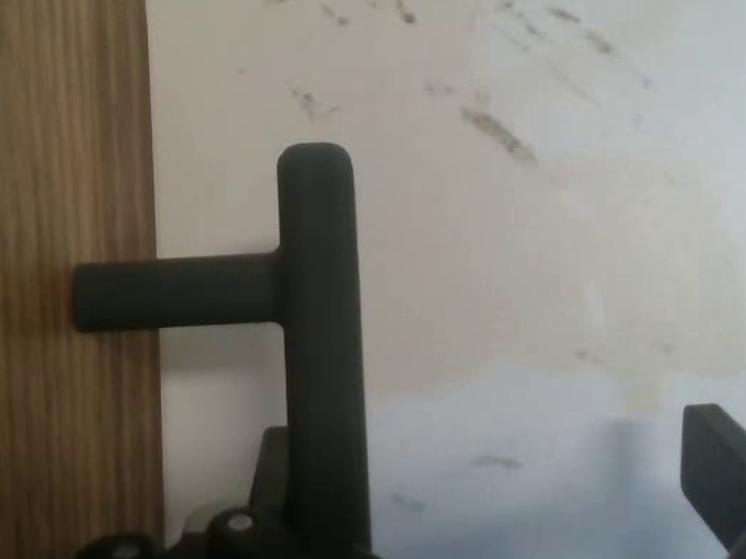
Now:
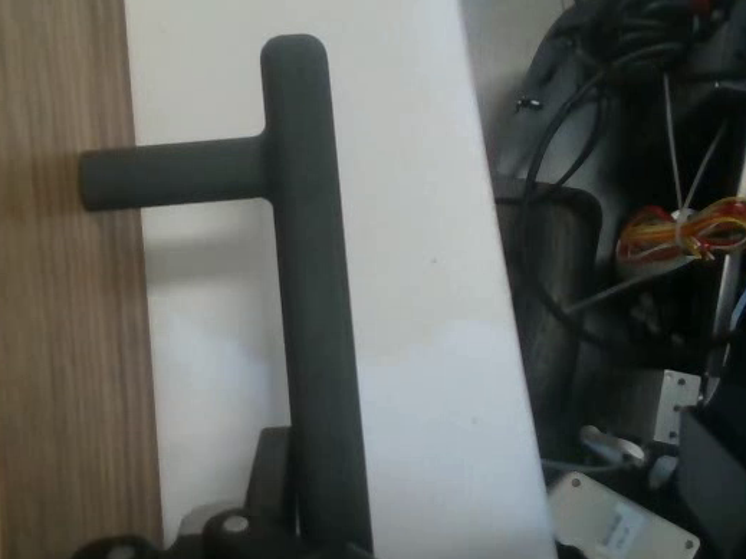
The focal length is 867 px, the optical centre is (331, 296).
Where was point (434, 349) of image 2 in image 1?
out of view
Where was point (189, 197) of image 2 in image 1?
moved
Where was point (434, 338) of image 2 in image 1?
out of view
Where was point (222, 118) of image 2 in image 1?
out of view
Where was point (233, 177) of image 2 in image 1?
moved
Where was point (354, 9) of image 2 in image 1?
out of view
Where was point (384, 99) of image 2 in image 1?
out of view
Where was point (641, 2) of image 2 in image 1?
out of view
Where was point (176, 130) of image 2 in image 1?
out of view
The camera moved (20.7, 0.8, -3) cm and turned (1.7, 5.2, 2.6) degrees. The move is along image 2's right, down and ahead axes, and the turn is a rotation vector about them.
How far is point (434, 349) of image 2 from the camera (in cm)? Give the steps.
Match in image 1: out of view, so can't triangulate
Depth: about 25.2 cm
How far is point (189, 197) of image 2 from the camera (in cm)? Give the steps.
Match in image 1: it moved, so can't triangulate
Depth: about 17.1 cm
